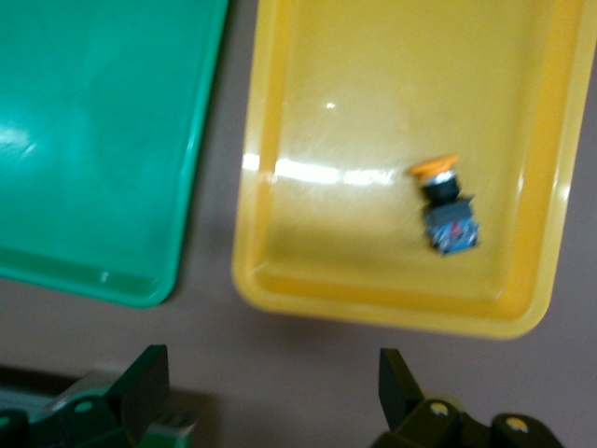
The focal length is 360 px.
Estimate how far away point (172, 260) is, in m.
0.31
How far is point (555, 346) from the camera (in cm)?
32.3
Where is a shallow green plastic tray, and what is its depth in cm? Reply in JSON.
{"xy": [106, 78], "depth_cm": 32.2}
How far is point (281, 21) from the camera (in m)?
0.30
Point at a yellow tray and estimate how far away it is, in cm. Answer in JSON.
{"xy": [367, 89], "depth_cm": 31.4}
